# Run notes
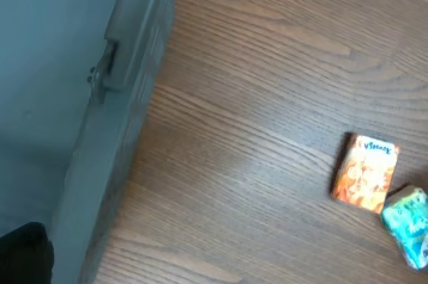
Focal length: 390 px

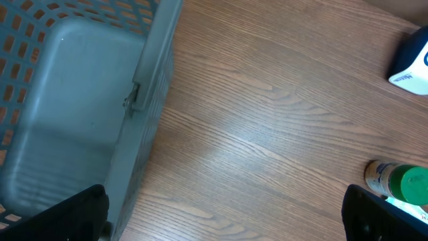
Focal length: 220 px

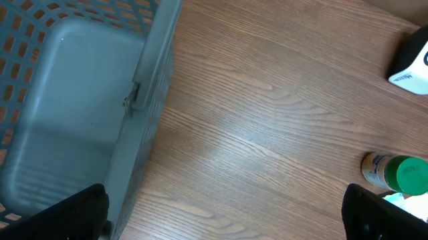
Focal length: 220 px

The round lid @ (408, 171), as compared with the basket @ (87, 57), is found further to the right in the image.
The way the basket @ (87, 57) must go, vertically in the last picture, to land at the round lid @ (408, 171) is down.
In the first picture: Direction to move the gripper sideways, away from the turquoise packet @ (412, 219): left.
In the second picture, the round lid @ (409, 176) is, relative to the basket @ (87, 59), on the right.
